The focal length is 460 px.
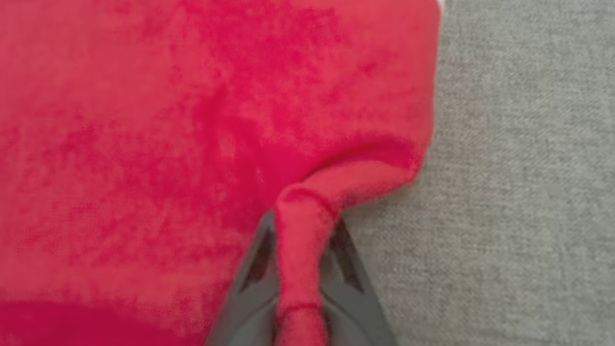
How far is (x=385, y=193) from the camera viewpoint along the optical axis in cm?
10.2

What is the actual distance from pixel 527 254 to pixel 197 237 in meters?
0.070

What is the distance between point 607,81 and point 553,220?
1.85 inches

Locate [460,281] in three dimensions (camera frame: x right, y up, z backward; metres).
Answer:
(0.032, -0.023, -0.095)

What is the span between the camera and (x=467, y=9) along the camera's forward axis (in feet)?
0.461

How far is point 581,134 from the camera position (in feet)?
0.367

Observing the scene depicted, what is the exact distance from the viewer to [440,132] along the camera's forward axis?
0.381 ft

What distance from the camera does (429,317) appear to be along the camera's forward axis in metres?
0.092

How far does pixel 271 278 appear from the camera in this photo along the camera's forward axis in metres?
0.079

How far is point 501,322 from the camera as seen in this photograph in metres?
0.090

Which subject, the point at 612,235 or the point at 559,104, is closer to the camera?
the point at 612,235

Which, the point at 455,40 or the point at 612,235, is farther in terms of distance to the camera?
the point at 455,40

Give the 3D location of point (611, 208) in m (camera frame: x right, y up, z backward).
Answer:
(0.068, -0.008, -0.100)

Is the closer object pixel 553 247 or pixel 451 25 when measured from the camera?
pixel 553 247

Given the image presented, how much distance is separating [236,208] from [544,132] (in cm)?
7.7

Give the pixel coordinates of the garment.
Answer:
(45, 117)

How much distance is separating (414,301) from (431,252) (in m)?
0.012

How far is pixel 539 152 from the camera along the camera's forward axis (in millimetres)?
110
